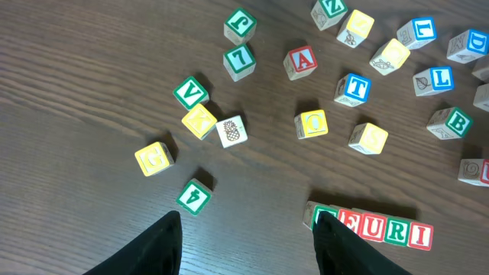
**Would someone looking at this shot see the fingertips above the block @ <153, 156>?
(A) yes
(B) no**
(B)

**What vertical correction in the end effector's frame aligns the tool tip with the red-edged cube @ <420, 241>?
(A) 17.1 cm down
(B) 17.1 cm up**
(A)

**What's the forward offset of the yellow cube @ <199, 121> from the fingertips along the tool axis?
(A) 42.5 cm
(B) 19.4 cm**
(B)

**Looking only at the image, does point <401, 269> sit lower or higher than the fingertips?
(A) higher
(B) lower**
(B)

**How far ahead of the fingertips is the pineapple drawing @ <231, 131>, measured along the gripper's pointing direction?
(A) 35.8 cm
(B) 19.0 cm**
(B)

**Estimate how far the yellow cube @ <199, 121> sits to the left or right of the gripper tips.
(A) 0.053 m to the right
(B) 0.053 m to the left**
(B)

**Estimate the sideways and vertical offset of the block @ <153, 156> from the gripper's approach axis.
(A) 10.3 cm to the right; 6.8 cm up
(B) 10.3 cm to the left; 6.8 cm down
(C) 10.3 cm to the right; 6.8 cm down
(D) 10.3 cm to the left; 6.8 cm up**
(B)

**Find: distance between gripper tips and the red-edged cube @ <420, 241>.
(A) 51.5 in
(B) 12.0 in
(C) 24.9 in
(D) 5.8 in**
(B)

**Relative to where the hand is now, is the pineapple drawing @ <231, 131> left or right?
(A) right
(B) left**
(B)

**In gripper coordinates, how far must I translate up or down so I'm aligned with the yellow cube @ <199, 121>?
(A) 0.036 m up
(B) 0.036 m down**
(B)

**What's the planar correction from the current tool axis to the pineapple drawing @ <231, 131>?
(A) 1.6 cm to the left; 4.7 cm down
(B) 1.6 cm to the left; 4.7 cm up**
(A)

